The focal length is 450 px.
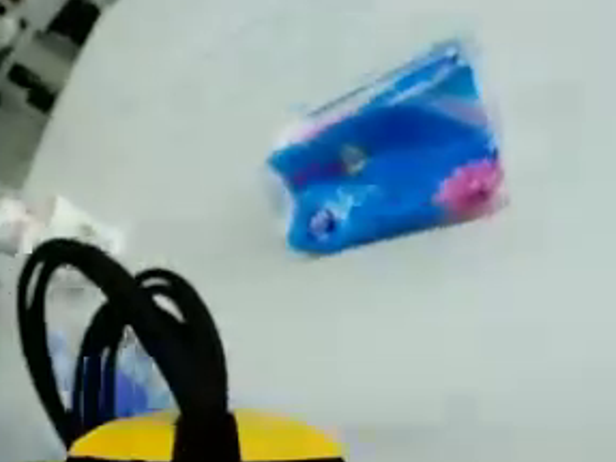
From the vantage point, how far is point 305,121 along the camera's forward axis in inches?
12.43

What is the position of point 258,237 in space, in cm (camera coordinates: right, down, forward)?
(-3.2, 0.4, 29.8)

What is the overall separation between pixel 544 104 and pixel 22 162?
4879 millimetres

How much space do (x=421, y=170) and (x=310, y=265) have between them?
83mm

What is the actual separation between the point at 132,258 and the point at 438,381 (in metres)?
0.299

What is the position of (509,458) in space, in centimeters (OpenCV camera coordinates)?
(8.6, 8.9, 15.3)

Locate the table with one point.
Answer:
[602,349]

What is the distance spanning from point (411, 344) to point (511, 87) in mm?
142

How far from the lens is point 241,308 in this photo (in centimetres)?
27.9

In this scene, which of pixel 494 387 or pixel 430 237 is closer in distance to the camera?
pixel 494 387

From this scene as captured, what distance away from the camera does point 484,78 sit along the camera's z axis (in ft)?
0.769

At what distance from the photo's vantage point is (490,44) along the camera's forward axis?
0.239m

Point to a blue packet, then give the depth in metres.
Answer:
(385, 157), 0.245 metres

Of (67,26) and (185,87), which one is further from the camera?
(67,26)

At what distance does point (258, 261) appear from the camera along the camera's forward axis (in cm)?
28.8

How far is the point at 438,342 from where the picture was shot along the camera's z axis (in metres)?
0.196

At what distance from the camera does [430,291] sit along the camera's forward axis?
8.26 inches

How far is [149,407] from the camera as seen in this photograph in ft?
0.925

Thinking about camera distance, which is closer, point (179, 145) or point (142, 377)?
point (142, 377)
